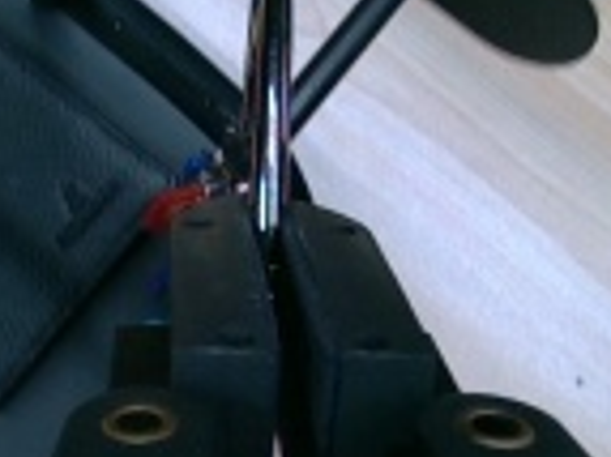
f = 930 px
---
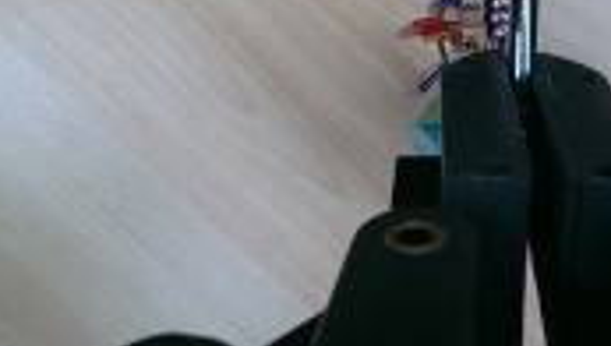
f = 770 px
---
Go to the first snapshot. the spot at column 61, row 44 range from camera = 30.5 cm.
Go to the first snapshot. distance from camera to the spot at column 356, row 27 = 12.0 cm.
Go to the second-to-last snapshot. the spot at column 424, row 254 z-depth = 31.6 cm.
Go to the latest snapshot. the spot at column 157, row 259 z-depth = 32.1 cm.
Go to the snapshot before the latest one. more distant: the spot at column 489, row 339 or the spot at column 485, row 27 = The spot at column 489, row 339.
